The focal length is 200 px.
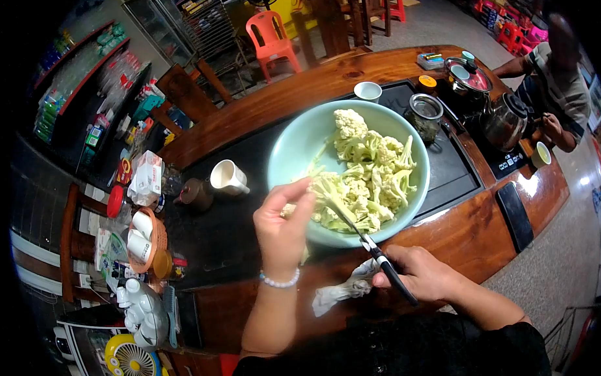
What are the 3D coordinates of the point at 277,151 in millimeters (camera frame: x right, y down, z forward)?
(-48, -75, 410)

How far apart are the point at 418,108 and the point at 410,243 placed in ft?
0.975

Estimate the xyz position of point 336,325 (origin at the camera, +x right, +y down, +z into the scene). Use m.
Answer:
(0.067, 0.271, 0.326)

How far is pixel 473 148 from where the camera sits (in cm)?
37.2

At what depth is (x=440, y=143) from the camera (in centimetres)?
41.6

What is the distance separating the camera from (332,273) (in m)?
0.388

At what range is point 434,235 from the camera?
331 mm

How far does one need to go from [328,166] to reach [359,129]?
0.116 m

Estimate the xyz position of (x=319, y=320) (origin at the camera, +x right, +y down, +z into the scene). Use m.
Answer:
(0.033, 0.261, 0.334)

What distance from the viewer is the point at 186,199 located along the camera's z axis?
0.493 metres

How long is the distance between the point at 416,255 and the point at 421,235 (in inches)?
5.49

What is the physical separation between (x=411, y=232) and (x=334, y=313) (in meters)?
0.224

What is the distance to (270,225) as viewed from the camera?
9.49 inches

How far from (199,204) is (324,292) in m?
0.401

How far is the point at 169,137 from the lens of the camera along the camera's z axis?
1675 millimetres

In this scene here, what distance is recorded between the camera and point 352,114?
40.4 cm

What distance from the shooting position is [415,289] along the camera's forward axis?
197mm
